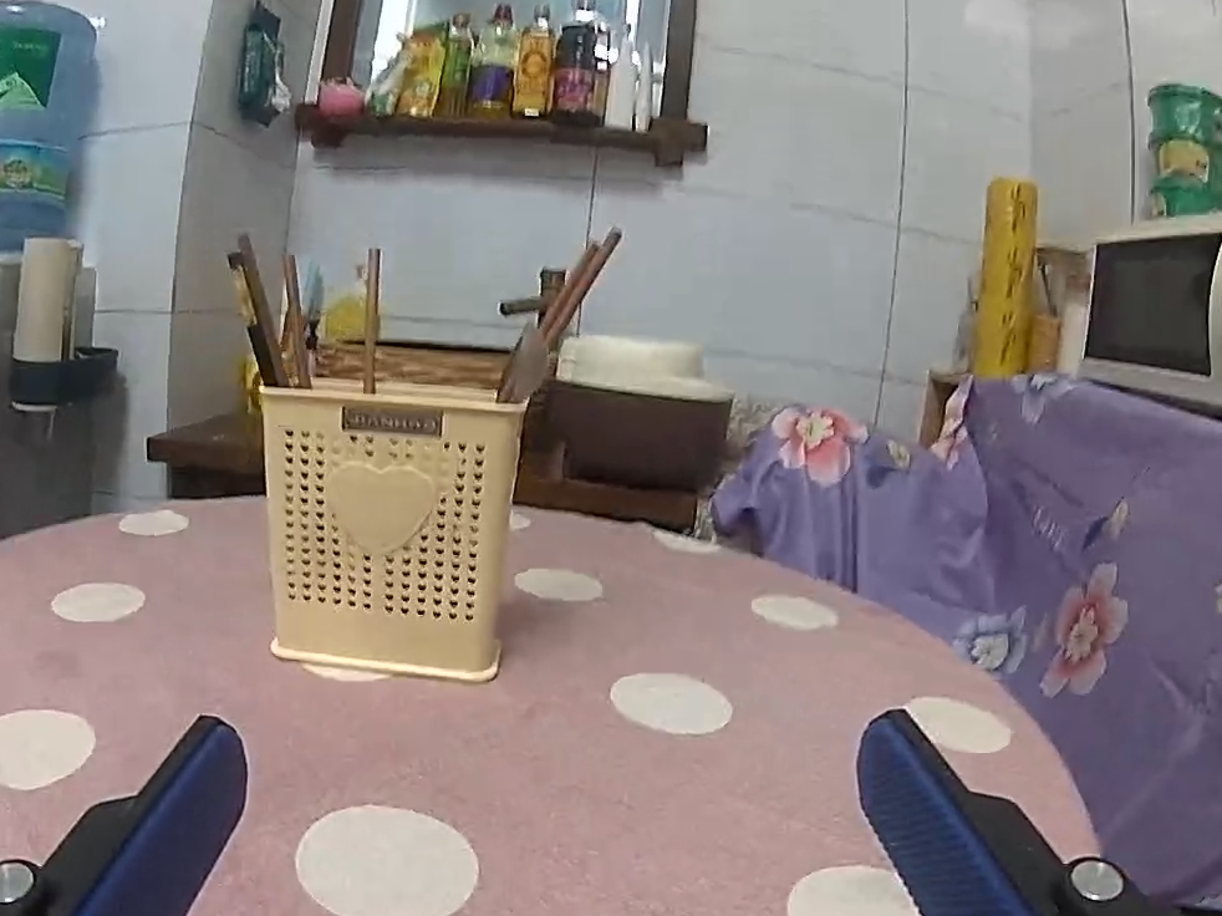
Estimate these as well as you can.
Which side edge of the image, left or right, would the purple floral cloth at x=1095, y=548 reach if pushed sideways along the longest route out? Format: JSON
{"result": "left"}
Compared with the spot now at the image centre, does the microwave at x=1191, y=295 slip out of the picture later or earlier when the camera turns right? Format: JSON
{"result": "later"}
